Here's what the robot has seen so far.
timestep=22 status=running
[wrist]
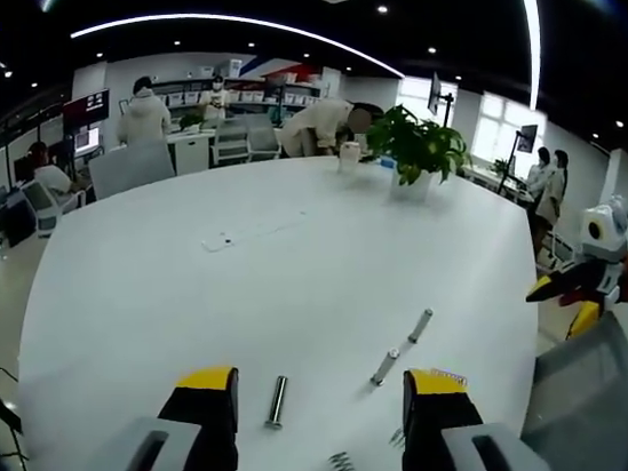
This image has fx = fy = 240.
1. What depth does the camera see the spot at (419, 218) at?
67.8 cm
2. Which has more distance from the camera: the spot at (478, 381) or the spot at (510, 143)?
the spot at (510, 143)
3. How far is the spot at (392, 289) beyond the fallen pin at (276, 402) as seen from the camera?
18.5 cm
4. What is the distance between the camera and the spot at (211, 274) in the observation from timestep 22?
37.0 cm
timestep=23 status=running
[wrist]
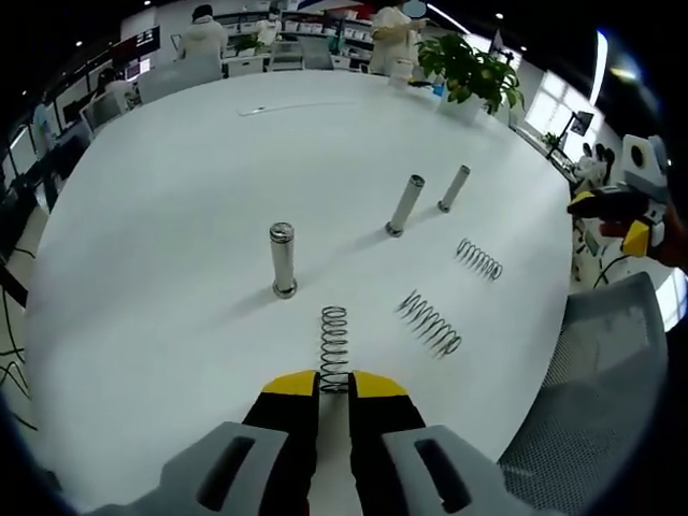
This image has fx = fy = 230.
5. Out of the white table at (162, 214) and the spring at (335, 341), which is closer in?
the spring
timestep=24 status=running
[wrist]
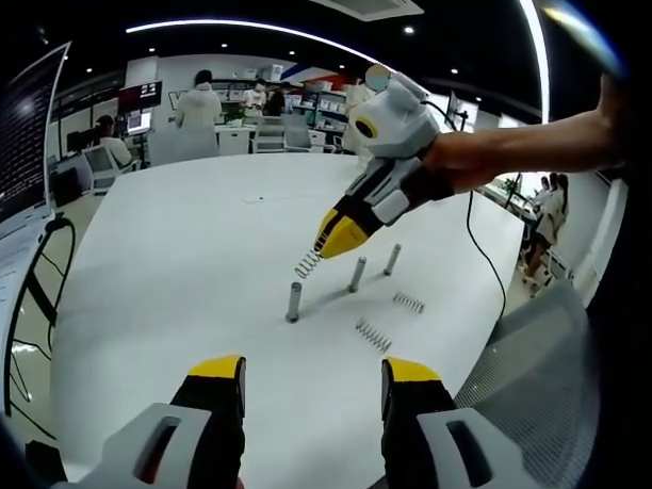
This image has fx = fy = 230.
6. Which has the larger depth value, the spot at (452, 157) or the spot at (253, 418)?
the spot at (452, 157)
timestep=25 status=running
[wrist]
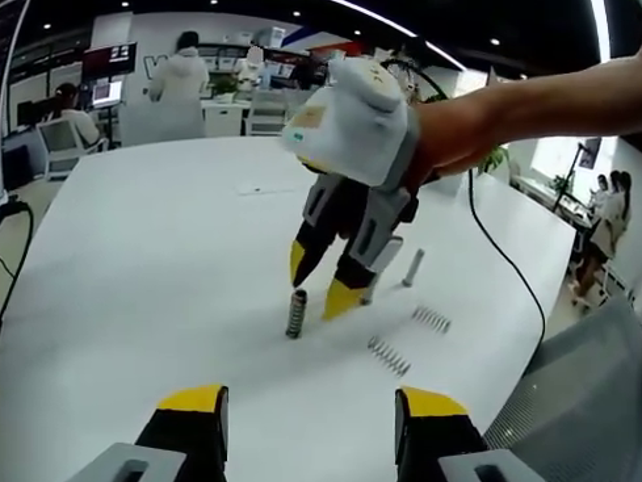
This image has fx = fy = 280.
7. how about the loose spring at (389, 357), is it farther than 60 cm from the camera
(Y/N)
N
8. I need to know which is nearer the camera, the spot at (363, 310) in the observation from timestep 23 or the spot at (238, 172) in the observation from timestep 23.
the spot at (363, 310) in the observation from timestep 23
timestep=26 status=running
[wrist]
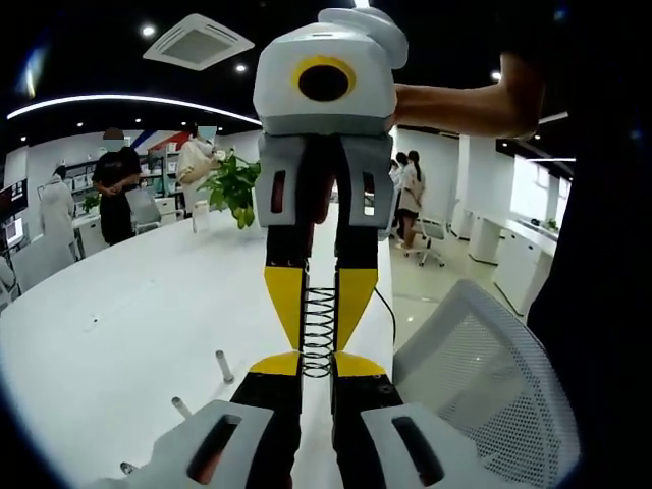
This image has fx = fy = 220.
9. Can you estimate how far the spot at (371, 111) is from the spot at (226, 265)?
59.4 cm
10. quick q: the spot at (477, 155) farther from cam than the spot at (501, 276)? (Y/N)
Y
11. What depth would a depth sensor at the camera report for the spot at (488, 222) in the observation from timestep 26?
256.0 cm
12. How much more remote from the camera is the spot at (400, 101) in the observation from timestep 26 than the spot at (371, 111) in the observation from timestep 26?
8.8 cm
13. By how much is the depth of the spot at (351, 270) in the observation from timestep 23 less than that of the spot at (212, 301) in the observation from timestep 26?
25.1 cm
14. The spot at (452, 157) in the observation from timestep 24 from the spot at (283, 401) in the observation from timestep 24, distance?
29.4 cm
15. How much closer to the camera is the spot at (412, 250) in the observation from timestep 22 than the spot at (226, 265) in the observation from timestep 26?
8.8 cm
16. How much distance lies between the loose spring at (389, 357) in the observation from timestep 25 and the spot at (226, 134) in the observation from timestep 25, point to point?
306.6 cm
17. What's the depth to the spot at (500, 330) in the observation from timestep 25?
33.5 cm
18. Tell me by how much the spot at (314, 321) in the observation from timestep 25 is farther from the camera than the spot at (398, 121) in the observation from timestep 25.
15.4 cm
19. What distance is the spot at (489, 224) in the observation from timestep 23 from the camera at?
24.0 cm
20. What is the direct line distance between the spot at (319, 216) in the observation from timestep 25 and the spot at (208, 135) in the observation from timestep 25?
300.7 cm
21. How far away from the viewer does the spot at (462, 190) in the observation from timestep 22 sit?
121.2 cm
